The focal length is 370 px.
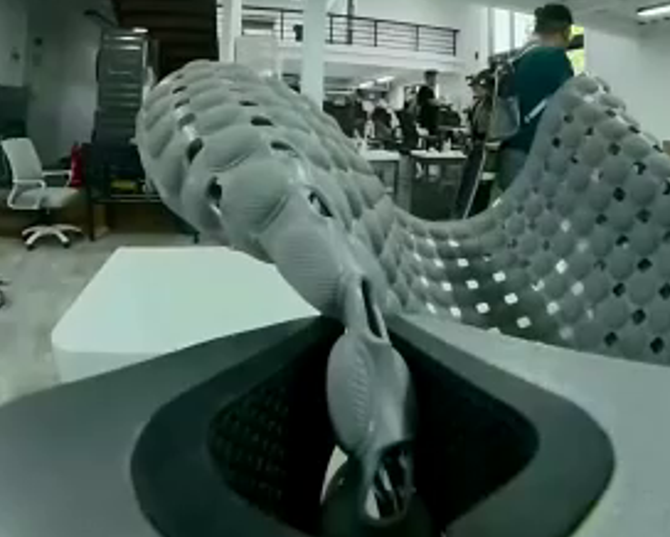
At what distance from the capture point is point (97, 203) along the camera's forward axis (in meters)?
3.110

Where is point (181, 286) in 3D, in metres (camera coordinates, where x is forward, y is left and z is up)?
(1.220, 0.499, -0.076)

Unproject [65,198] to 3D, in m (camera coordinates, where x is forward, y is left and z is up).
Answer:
(2.748, 2.241, 0.437)

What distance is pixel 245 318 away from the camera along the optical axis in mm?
1058

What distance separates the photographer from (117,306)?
103.8 cm

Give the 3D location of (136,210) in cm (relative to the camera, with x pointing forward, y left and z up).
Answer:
(342.3, 192.5, 46.9)

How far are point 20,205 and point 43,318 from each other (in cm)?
129.3

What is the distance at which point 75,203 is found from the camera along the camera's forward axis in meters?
3.001

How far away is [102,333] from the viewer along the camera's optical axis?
90.3cm

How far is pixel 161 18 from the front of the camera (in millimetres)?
3484

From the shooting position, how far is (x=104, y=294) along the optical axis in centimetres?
109.7

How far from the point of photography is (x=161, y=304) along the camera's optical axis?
1.097m

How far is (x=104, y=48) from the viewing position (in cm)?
296.5
